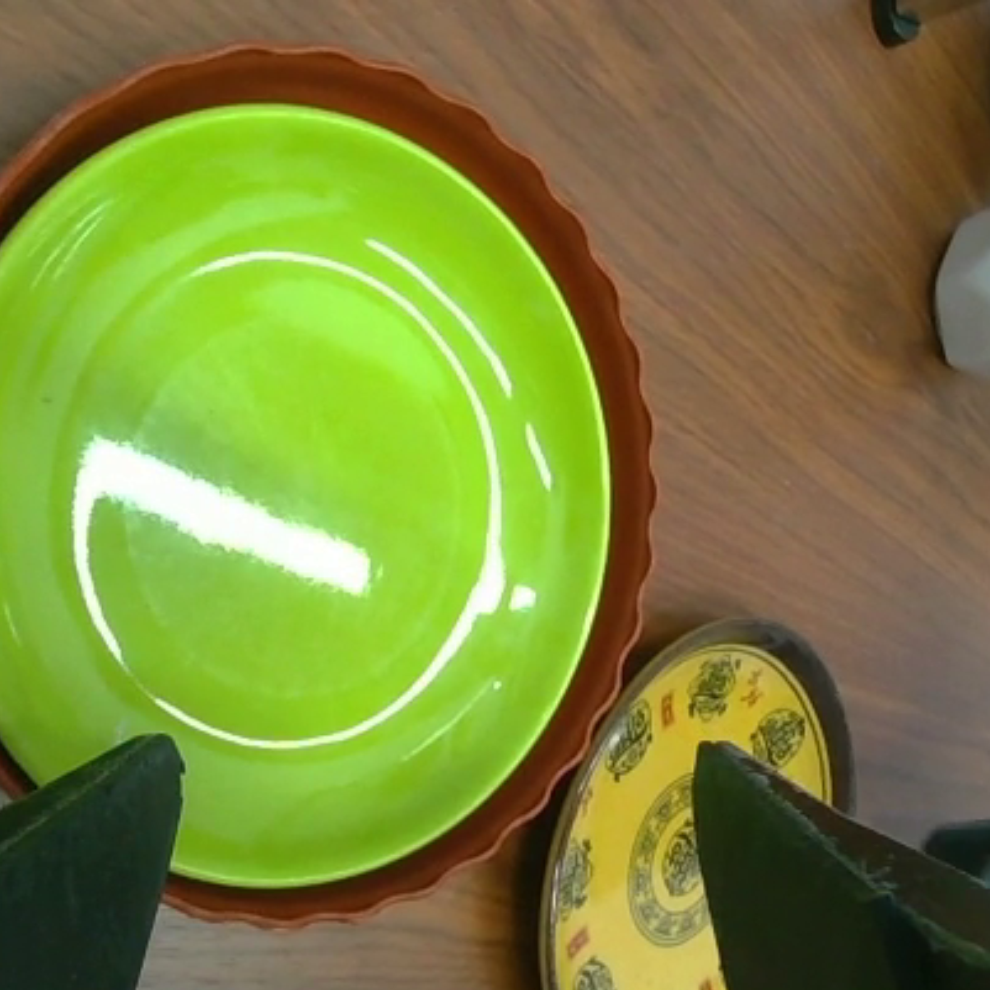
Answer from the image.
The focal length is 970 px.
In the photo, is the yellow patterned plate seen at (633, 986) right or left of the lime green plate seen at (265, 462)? Right
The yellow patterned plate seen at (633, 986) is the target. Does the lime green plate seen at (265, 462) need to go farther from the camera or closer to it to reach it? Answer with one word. Farther
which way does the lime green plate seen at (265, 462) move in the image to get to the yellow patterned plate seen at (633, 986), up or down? Down
